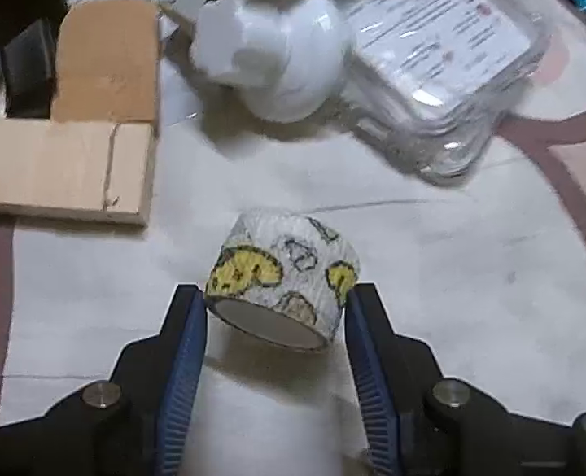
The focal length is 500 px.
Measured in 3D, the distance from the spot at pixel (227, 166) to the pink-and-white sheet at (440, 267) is 8 centimeters.
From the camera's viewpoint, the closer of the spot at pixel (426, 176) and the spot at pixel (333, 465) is the spot at pixel (333, 465).
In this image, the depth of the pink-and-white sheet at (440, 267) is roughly 16 centimeters.
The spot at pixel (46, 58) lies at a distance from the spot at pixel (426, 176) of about 15 centimeters.
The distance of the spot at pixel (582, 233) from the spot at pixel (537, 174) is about 3 centimeters.
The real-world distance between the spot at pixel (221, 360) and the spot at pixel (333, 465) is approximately 5 centimeters.
